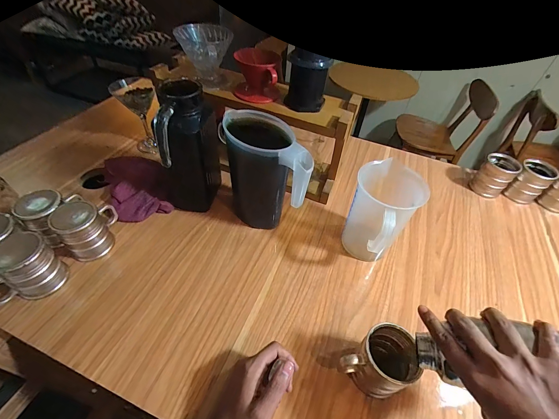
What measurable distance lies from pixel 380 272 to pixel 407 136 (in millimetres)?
2056

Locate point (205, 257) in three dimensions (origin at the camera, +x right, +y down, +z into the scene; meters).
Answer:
(-0.143, 0.093, 0.550)

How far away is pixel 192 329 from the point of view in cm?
45.4

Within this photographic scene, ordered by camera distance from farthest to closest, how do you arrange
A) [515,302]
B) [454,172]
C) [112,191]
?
[454,172] → [112,191] → [515,302]

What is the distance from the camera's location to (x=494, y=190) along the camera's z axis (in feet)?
2.404

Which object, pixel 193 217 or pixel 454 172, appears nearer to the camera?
pixel 193 217

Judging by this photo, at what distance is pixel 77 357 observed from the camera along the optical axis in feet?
1.365

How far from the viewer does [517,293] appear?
0.543 metres

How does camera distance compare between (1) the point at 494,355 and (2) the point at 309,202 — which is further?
(2) the point at 309,202

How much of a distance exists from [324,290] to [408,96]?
7.470 ft

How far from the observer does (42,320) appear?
445mm

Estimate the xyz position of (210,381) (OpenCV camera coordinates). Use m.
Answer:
(-0.098, 0.246, 0.405)

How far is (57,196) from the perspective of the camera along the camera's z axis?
508 mm

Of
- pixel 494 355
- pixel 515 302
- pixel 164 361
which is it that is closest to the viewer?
pixel 494 355

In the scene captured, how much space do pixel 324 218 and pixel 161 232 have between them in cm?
35.0

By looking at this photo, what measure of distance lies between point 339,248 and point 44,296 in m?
0.528

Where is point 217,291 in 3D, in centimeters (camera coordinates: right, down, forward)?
(-11.0, 14.5, 50.2)

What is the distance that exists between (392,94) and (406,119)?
0.261 meters

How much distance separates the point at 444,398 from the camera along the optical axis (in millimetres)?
412

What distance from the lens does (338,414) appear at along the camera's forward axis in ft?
1.282

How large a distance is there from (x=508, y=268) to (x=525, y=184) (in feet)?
0.873

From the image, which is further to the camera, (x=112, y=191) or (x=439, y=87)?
(x=439, y=87)

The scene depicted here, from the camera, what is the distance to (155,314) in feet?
1.531
